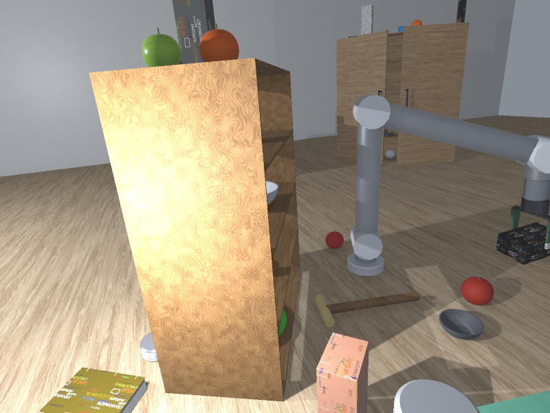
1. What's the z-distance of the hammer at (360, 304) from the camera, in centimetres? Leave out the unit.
92.4
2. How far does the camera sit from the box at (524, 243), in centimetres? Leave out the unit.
99.9
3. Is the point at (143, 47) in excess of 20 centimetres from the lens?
Yep.
